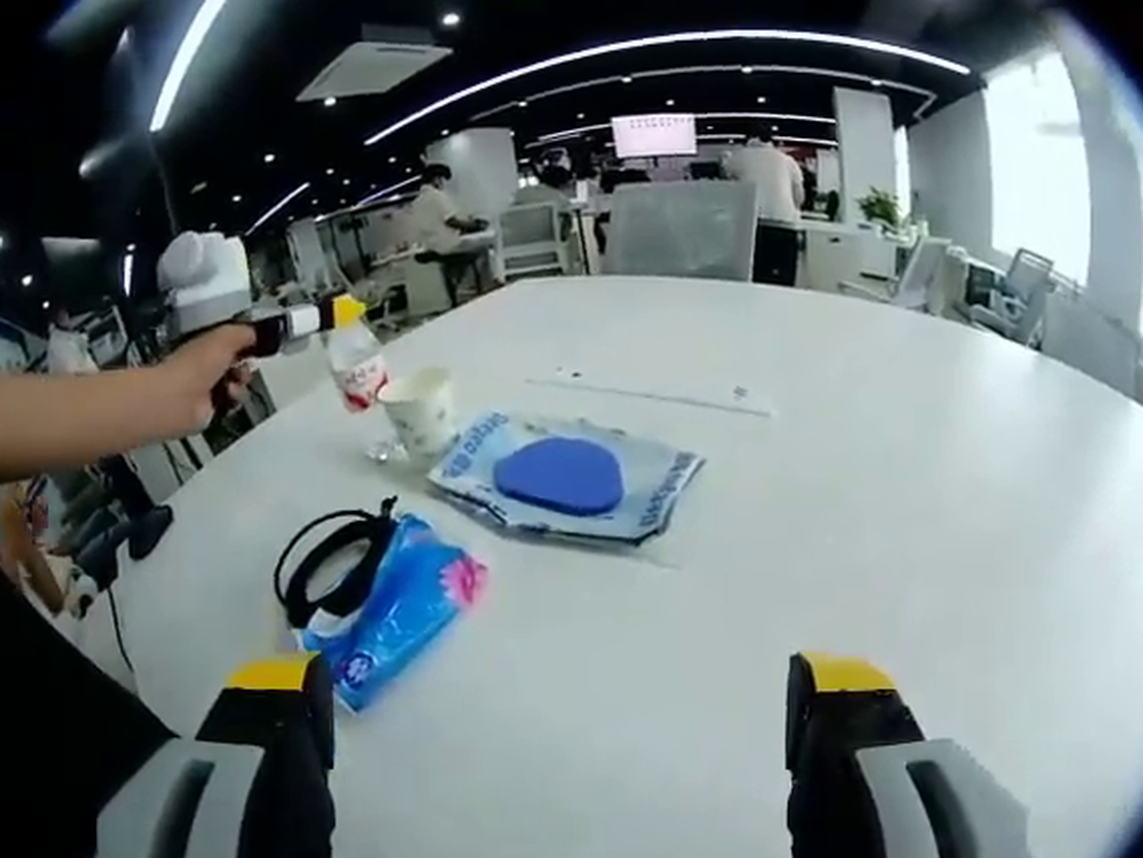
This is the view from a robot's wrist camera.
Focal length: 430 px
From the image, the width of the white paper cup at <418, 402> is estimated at six centimetres.
